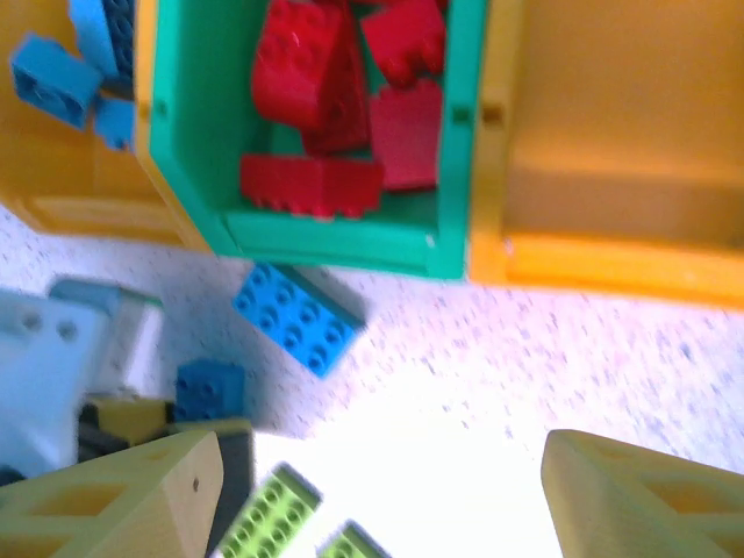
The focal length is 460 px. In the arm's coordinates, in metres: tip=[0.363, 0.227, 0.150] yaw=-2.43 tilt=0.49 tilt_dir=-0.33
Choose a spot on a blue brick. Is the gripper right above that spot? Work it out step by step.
Blue brick: at (277, 299)
Where the gripper would land: (452, 340)
Gap right in the image ≈ -0.083 m
Gap up in the image ≈ 0.022 m
Image right, in the arm's axes = (cos(yaw), sin(yaw)) = (cos(-2.43), sin(-2.43)) = (-0.757, -0.653)
Image up, in the arm's axes = (-sin(yaw), cos(yaw)) = (0.653, -0.757)
Move = gap right × image right + gap up × image up = -0.083 × (-0.757, -0.653) + 0.022 × (0.653, -0.757) = (0.077, 0.038) m
Target = tip + move = (0.363, 0.227) + (0.077, 0.038) = (0.440, 0.265) m
Distance to move = √(0.077² + 0.038²) = 0.086 m
Lined up (within 0.02 m)? 0.086 ≥ 0.02, so no
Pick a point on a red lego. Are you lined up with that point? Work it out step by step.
Red lego: at (321, 186)
Where the gripper would land: (452, 340)
Gap right in the image ≈ -0.041 m
Gap up in the image ≈ 0.069 m
Image right, in the arm's axes = (cos(yaw), sin(yaw)) = (cos(-2.43), sin(-2.43)) = (-0.757, -0.653)
Image up, in the arm's axes = (-sin(yaw), cos(yaw)) = (0.653, -0.757)
Move = gap right × image right + gap up × image up = -0.041 × (-0.757, -0.653) + 0.069 × (0.653, -0.757) = (0.076, -0.025) m
Target = tip + move = (0.363, 0.227) + (0.076, -0.025) = (0.439, 0.202) m
Distance to move = √(0.076² + (-0.025)²) = 0.080 m
Lined up (within 0.02 m)? 0.080 ≥ 0.02, so no
